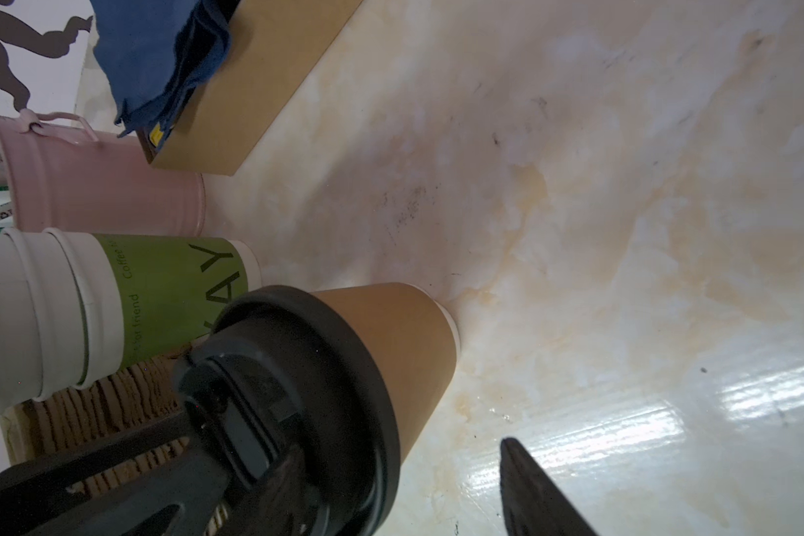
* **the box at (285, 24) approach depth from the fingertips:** 14.8 cm
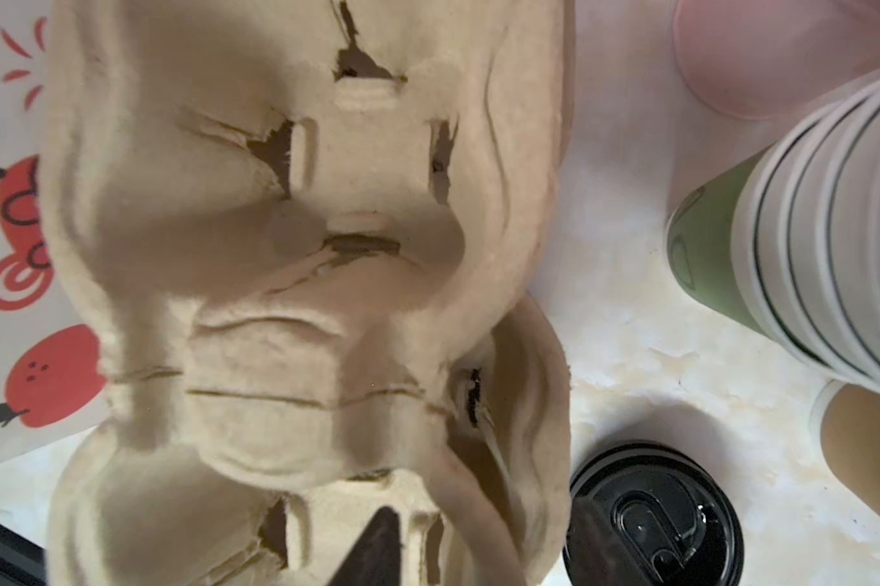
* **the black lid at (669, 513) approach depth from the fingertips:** 9.7 cm
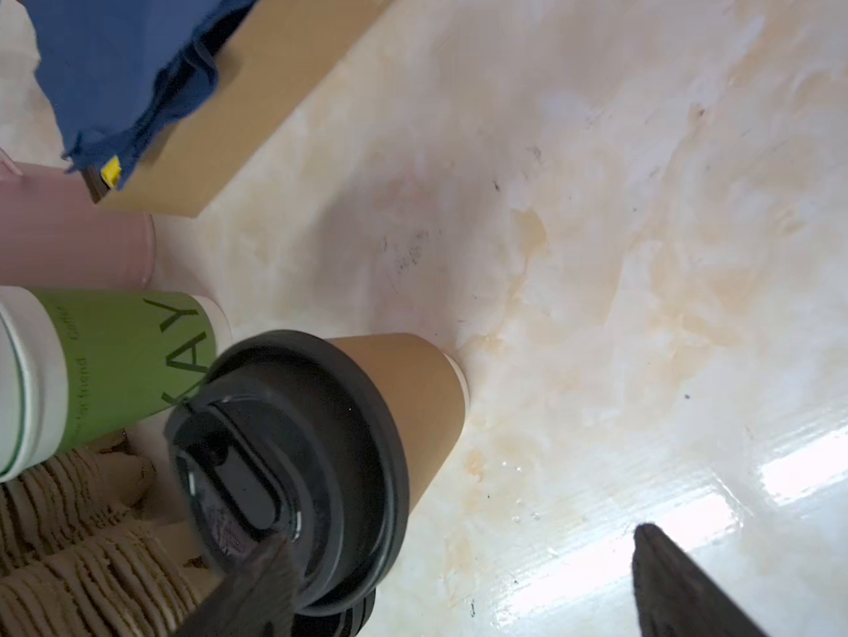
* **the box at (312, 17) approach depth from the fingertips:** 17.6 cm
